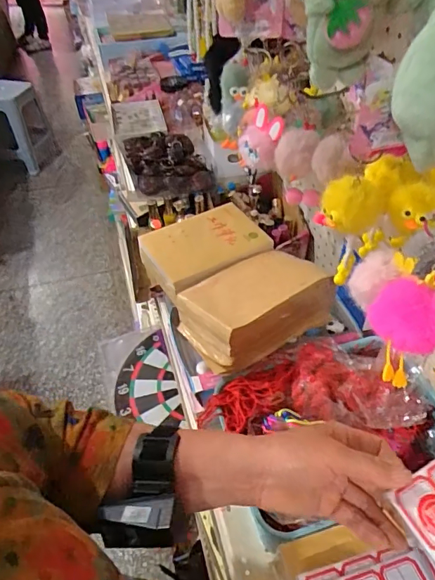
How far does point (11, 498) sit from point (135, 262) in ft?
2.218

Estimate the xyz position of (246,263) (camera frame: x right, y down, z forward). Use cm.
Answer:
(4.2, -3.8, 66.1)

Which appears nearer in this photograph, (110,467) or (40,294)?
(110,467)

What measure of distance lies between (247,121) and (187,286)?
9.17 inches

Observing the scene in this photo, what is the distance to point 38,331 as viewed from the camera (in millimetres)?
1726

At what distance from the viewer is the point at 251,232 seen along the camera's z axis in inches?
27.82

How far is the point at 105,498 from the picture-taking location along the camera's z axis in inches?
14.34

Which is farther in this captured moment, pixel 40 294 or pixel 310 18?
pixel 40 294

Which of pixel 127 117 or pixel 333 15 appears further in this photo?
pixel 127 117

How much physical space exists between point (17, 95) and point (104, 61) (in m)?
1.223

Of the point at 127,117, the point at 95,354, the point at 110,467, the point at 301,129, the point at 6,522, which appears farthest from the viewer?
the point at 95,354

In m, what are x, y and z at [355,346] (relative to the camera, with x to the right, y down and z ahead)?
(0.192, 0.080, 0.624)

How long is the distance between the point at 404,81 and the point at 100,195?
2.006 metres

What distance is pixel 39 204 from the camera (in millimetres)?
2357

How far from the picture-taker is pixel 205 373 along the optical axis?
23.91 inches

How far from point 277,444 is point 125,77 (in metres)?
1.016

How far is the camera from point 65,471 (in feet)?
1.214

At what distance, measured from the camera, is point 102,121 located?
5.416ft

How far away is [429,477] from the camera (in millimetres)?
366

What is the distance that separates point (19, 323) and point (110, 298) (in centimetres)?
35.9

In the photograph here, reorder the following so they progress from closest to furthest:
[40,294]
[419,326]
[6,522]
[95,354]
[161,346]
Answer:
[6,522], [419,326], [161,346], [95,354], [40,294]

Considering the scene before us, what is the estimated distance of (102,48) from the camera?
1285mm

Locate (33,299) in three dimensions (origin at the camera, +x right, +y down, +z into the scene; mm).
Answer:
(-769, 39, 1904)
